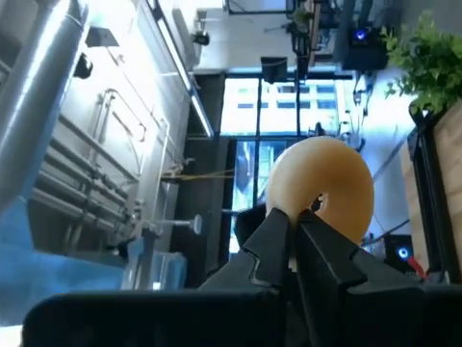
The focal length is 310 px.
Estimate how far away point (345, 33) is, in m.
3.248
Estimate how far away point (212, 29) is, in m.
4.756
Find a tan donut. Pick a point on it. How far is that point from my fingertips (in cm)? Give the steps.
Where the fingertips would meet: at (297, 224), depth ≈ 10.9 cm
Tan donut: at (319, 168), depth ≈ 10.7 cm
Forward = object depth - fingertip depth = 10.7 - 10.9 = -0.2 cm
Right of the fingertips ≈ 0.7 cm
Down from the fingertips ≈ -1.9 cm
Total distance = √(forward² + right² + down²) = √((-0.2)² + 0.7² + (-1.9)²) = 2.0 cm
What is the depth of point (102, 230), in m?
3.076
